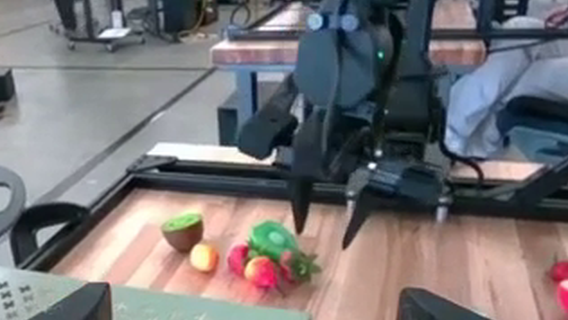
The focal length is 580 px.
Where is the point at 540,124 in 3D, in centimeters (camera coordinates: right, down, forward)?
(83.5, -10.8, 207.8)

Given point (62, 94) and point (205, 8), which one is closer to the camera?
point (62, 94)

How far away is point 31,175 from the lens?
122.94 inches

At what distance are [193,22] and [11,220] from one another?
597.8cm

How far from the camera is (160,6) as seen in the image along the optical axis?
19.288ft

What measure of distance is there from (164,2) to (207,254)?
5618 millimetres

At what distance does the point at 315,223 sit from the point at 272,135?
8.71 inches

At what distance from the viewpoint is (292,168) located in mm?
493

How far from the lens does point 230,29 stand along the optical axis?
209.1 centimetres

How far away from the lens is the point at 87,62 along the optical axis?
17.655 feet

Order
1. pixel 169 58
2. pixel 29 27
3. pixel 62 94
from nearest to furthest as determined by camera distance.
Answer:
pixel 62 94 < pixel 169 58 < pixel 29 27

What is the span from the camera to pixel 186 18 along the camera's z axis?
595.1cm

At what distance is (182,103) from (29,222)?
360.3 cm

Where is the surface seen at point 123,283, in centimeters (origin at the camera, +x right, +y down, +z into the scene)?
(-17.3, 13.2, 60.0)

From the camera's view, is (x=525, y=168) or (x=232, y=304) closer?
(x=232, y=304)

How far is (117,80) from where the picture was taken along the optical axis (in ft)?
16.17

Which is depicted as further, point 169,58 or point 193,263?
point 169,58

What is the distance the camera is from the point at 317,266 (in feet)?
2.02

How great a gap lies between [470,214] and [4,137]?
363.4cm

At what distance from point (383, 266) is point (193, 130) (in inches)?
124.99

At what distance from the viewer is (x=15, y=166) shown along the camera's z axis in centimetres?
323.7

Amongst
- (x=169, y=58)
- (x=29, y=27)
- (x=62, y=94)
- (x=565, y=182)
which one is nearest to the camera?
(x=565, y=182)

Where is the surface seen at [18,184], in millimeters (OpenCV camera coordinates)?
(-131, 11, 273)
